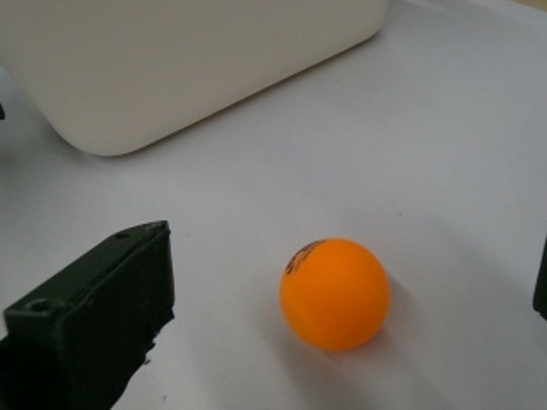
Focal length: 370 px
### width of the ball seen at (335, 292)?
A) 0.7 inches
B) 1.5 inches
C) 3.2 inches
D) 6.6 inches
B

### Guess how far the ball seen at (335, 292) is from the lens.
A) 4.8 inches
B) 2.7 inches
A

